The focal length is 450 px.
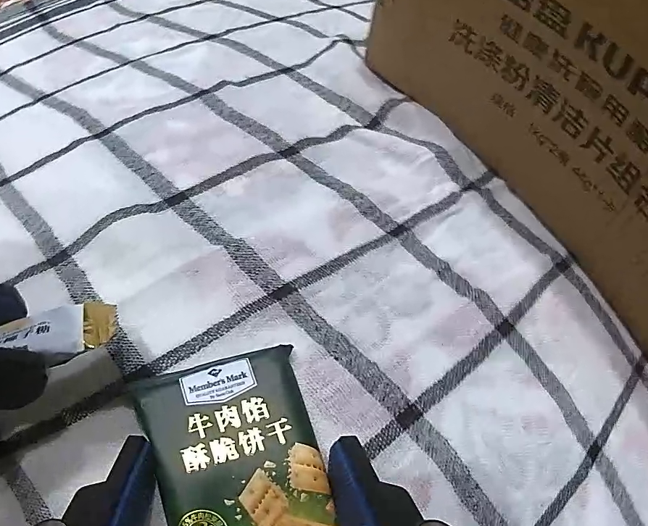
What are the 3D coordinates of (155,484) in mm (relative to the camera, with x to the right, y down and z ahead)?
(-44, 60, 104)

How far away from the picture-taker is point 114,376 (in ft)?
0.408

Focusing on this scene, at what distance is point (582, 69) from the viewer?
14.1 centimetres

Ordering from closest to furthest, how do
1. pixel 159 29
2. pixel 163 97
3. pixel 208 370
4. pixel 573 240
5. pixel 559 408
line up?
pixel 208 370
pixel 559 408
pixel 573 240
pixel 163 97
pixel 159 29

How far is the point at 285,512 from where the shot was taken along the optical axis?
0.101 metres

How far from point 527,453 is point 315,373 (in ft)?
0.262

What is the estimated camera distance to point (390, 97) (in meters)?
0.225

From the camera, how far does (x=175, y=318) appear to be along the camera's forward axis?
0.139m

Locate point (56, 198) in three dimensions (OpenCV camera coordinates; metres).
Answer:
(-0.109, -0.030, 0.161)

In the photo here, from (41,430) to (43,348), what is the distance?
0.035 m

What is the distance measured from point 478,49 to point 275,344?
0.155 metres

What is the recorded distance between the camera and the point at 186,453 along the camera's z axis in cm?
10.6

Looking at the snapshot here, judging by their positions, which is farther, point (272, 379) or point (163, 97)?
point (163, 97)

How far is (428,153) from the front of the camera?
0.671ft

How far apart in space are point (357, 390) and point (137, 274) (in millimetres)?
84

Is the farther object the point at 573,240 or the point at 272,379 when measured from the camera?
the point at 573,240

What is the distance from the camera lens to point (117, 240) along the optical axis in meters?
0.153

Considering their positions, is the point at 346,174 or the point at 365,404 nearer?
the point at 365,404

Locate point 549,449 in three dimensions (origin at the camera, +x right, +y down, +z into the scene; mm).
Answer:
(83, 61, 135)

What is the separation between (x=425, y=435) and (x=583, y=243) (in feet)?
0.388

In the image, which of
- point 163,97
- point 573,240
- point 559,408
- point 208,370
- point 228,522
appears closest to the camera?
point 228,522

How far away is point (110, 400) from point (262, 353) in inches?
1.94

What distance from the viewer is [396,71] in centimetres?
22.7
